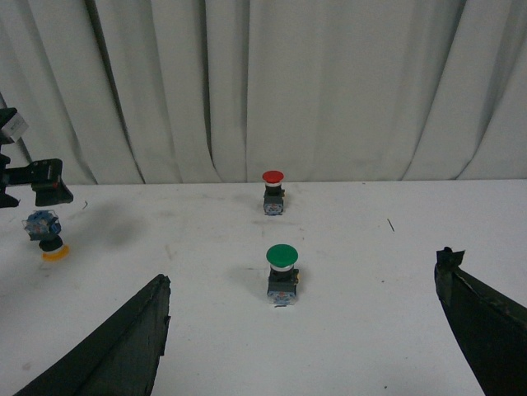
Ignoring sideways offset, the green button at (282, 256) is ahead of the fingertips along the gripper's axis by 9.1 in.
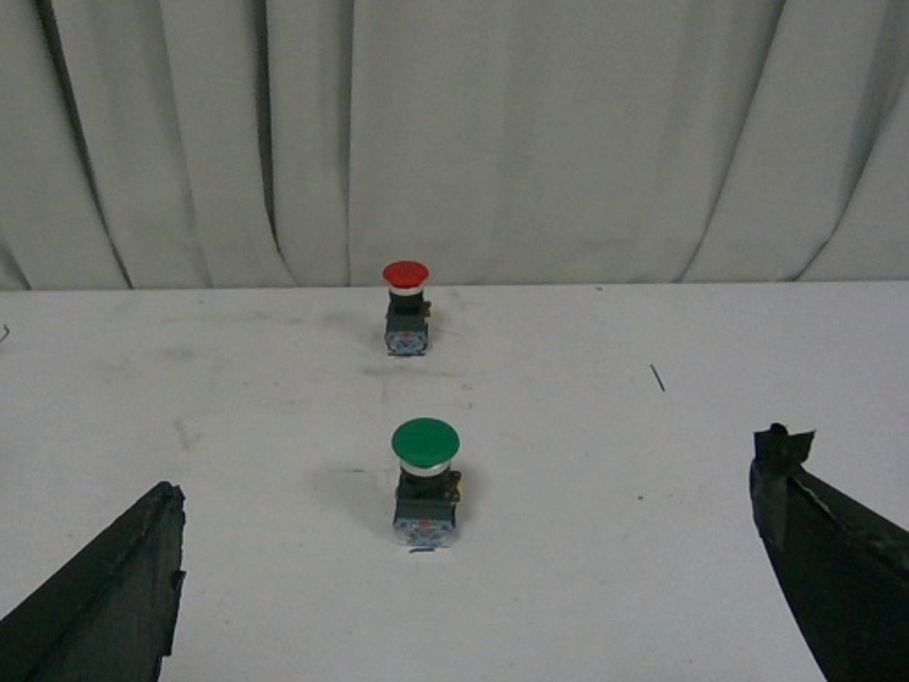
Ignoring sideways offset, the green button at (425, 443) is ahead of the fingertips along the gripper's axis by 9.1 in.
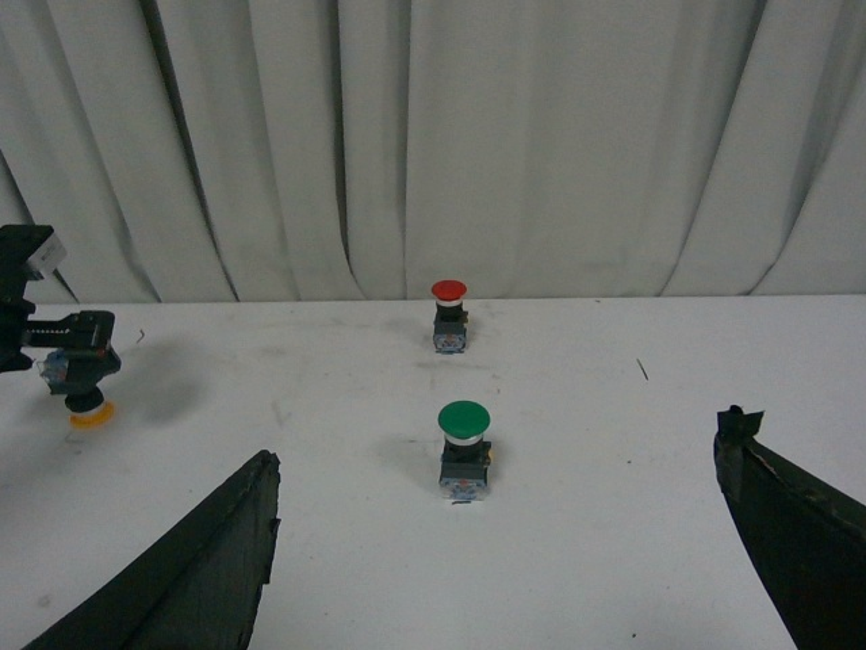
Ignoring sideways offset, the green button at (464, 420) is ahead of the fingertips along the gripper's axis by 9.1 in.
